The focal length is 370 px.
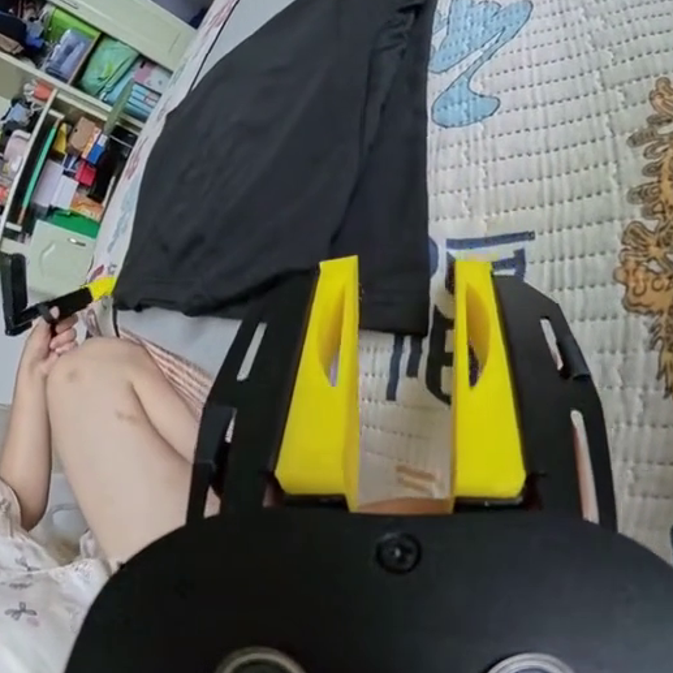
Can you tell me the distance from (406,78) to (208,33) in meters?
0.869

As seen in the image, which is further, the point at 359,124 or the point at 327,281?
the point at 359,124

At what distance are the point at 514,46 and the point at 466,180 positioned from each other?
0.317 ft

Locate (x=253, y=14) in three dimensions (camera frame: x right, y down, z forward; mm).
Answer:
(-161, -500, 445)

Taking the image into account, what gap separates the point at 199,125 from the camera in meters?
0.433

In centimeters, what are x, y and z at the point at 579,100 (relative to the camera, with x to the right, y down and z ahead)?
(12.0, -11.6, 13.2)

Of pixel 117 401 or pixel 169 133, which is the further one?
pixel 169 133

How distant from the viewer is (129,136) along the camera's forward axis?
2.115 metres

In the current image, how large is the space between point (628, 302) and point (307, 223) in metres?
0.197

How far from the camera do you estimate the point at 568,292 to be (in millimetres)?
139

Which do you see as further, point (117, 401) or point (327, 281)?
point (117, 401)

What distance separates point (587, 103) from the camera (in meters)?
0.129

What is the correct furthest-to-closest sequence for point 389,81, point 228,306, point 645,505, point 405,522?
point 228,306
point 389,81
point 645,505
point 405,522

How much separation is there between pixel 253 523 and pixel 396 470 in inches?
5.90

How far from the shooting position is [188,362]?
35.2 centimetres

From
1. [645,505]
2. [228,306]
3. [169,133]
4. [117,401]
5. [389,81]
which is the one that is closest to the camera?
[645,505]

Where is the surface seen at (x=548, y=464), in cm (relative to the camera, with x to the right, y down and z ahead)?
(3.9, 2.6, 6.1)

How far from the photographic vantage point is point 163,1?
6.583 feet

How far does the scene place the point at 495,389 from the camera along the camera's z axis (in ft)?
0.243

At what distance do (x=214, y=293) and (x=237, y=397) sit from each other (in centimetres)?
24.6

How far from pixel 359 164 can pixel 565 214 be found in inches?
5.20

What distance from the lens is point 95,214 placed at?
7.755 feet

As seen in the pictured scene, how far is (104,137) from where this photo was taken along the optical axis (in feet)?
6.674
